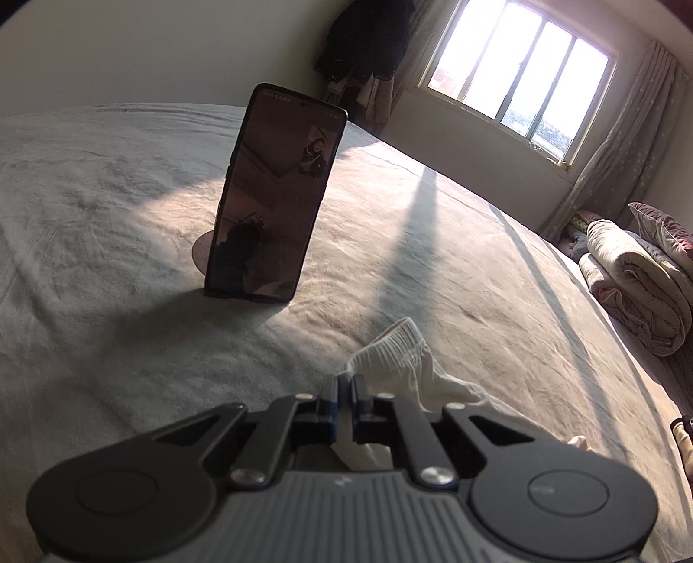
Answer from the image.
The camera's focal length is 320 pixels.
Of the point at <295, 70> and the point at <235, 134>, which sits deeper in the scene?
The point at <295, 70>

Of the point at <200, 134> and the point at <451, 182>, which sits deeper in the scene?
The point at <451, 182>

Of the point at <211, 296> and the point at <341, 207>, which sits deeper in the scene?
The point at <341, 207>

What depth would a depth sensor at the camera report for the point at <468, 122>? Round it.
210 centimetres

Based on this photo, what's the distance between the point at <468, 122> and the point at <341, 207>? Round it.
229 centimetres

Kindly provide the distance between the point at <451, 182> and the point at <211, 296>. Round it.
140 centimetres

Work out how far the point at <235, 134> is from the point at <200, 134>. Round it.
10 centimetres

